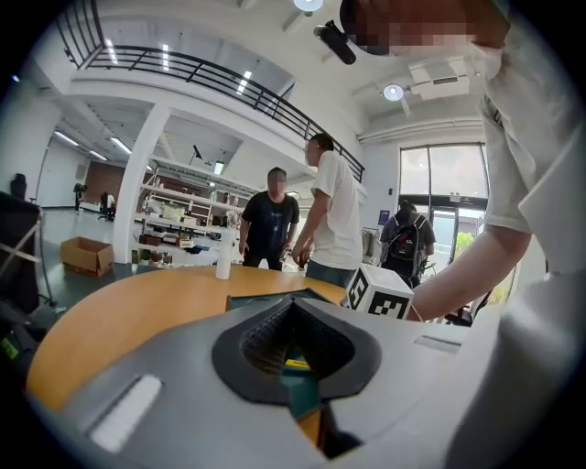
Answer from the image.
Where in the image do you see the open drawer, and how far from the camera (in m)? Open drawer not visible.
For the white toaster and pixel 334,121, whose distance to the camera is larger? White toaster not visible.
In terms of distance to the camera, which is greater: pixel 341,109 or pixel 330,219? Pixel 341,109.
Of pixel 412,253 and the white bottle, which is a longer way from the camera? Pixel 412,253.
Need depth of pixel 244,158 from the camera. 2.86 m.
